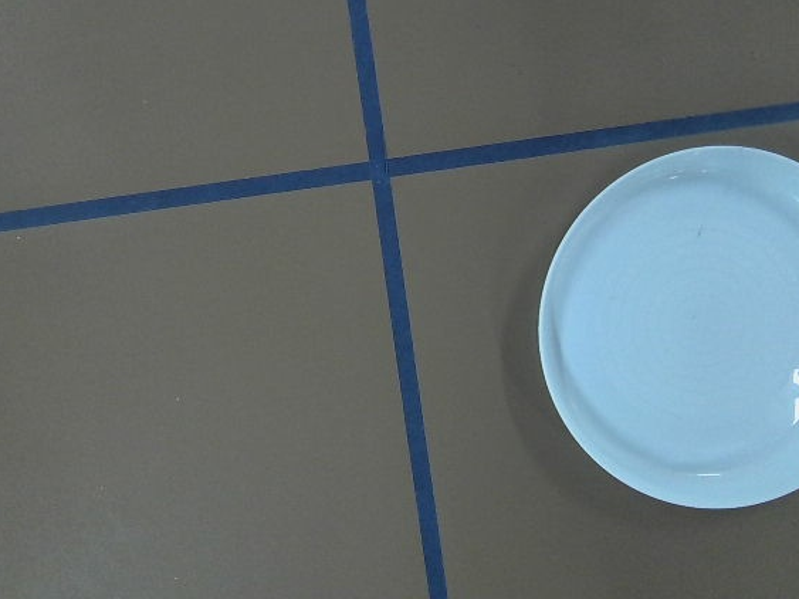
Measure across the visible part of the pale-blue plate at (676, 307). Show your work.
Physical size ≈ 19.0 cm
Opposite edges: (674, 154), (674, 503)
Size in the image = 503 - 154 = 349 px
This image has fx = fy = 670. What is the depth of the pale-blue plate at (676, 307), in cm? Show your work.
Distance = focal length × physical size / size in the image = 670 × 19.0 / 349 = 36.5 cm
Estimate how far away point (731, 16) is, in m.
0.366
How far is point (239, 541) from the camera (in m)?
0.373
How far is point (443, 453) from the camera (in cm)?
37.2
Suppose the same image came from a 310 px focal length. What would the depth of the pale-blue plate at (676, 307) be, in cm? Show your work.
Distance = focal length × physical size / size in the image = 310 × 19.0 / 349 = 16.9 cm
